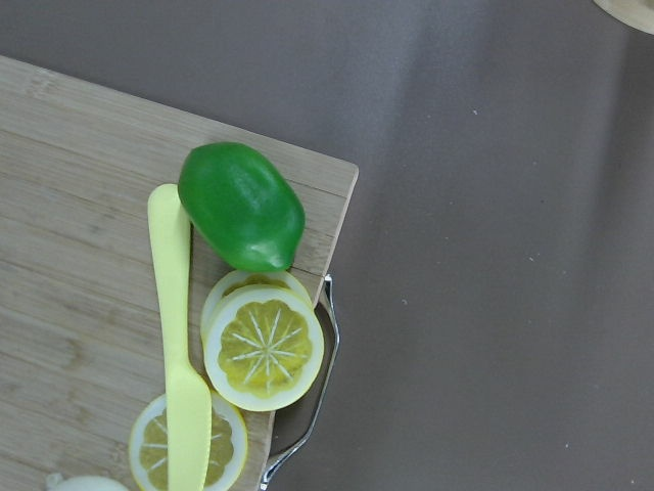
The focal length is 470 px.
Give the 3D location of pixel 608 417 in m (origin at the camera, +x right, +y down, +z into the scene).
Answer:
(0.154, 0.095, 0.258)

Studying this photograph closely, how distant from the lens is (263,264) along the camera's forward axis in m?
0.22

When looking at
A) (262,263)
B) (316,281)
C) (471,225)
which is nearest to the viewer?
(262,263)

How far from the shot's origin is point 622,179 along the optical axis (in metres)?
0.28

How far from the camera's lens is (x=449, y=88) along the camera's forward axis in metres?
0.28

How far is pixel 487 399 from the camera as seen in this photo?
259mm

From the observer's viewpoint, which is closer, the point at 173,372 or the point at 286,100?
the point at 173,372

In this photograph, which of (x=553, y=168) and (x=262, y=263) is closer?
(x=262, y=263)

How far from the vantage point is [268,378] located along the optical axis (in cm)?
22.9

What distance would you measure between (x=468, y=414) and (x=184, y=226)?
184 mm

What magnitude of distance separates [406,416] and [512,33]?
0.775ft

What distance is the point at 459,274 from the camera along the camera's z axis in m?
0.27

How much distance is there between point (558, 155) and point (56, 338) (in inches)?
11.76

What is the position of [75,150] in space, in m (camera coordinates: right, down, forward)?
(-0.142, -0.052, 0.264)

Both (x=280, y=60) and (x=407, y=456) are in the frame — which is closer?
(x=407, y=456)

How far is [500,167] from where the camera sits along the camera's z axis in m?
0.28

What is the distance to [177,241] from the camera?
0.812 ft

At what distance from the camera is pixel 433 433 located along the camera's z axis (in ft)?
0.84

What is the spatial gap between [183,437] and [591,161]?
272mm

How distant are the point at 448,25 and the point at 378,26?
43 millimetres

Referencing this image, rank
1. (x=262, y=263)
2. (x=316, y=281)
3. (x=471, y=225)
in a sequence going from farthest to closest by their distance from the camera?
(x=471, y=225) > (x=316, y=281) > (x=262, y=263)

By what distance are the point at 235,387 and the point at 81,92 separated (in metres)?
0.19

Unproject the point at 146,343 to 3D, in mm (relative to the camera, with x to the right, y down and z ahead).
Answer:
(-95, 52, 248)
